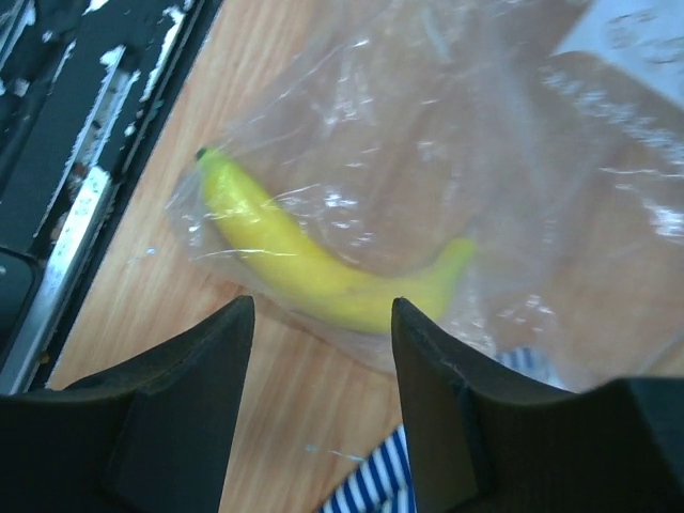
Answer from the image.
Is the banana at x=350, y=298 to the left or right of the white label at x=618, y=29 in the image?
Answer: Left.
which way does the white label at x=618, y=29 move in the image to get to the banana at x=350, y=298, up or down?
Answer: Down.
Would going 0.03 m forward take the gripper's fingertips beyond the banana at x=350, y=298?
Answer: No.
